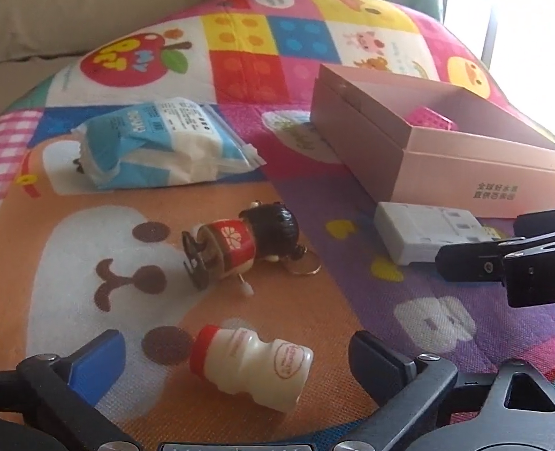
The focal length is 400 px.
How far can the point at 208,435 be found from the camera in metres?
0.13

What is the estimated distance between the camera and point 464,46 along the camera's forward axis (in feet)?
2.31

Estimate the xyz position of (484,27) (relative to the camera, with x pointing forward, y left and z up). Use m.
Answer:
(2.494, -1.618, 1.507)

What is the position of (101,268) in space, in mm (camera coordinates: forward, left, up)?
(199, 94, -23)

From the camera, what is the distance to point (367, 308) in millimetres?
204

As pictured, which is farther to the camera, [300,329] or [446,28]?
[446,28]

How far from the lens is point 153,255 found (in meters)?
0.22

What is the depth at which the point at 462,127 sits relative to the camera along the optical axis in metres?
0.45

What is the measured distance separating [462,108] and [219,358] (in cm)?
44.5

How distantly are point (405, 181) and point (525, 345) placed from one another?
0.459ft

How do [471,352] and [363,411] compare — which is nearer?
[363,411]

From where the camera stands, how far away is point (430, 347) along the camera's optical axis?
18.4cm

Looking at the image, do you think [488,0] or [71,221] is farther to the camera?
[488,0]

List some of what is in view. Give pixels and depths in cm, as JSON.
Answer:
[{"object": "doll keychain", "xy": [245, 244], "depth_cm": 20.1}, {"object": "blue-and-white tissue pack", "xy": [159, 142], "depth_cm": 25.9}, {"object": "colourful play mat", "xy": [31, 228], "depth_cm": 21.8}, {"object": "small white drink bottle", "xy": [256, 369], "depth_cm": 13.8}, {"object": "hub", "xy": [422, 230], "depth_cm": 24.0}]

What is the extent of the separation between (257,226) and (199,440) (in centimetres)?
11.3

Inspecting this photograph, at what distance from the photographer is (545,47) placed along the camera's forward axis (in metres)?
2.00

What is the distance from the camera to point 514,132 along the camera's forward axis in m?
0.37

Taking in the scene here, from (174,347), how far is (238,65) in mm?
425
